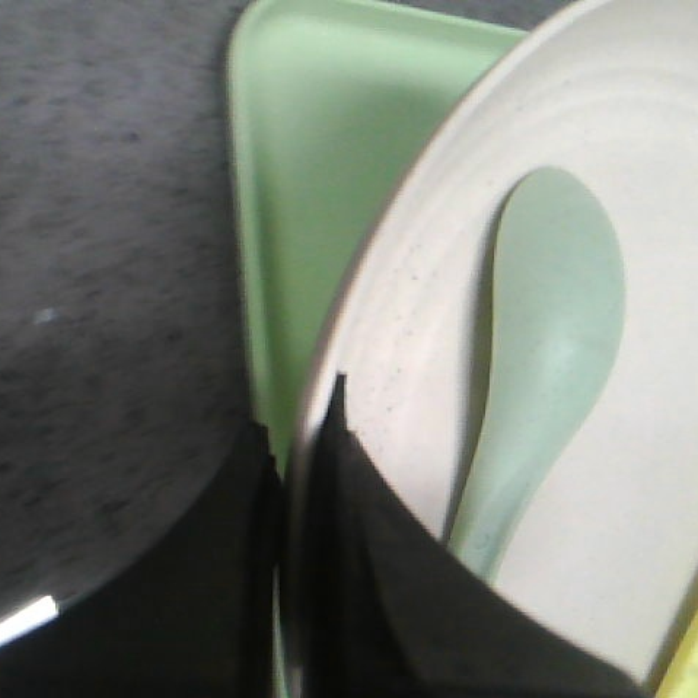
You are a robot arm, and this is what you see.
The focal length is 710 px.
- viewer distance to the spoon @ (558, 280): 183 millimetres.
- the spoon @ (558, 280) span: 85 millimetres.
